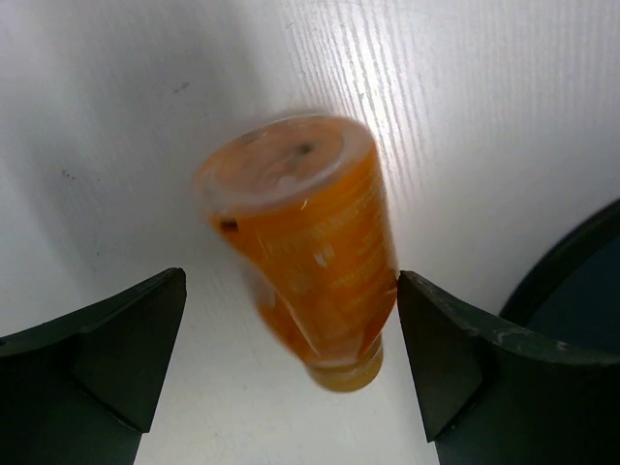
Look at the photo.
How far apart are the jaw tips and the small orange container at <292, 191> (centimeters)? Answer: 5 cm
